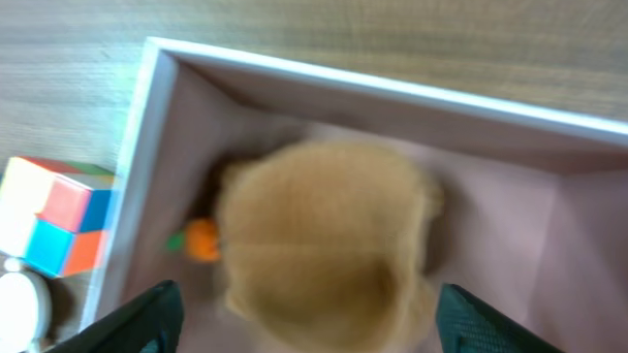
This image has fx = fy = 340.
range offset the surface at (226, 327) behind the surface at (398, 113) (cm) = 6.6
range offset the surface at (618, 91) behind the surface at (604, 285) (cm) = 4.9
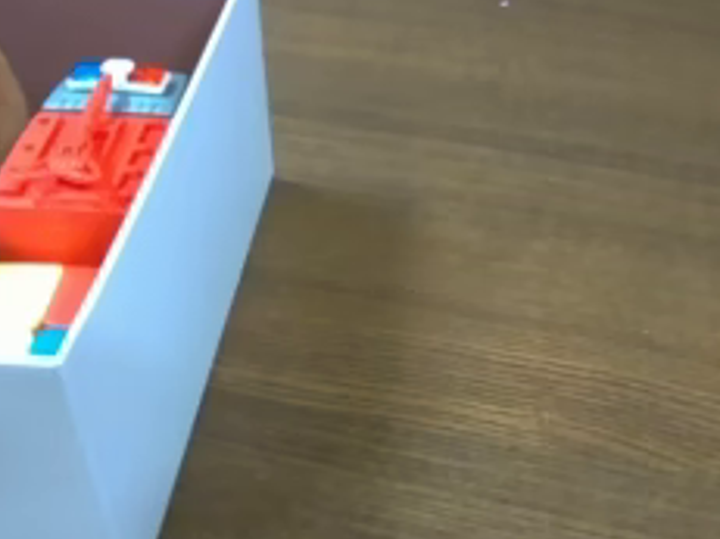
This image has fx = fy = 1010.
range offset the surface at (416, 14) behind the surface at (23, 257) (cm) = 21.4
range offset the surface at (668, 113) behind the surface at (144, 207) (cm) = 19.1
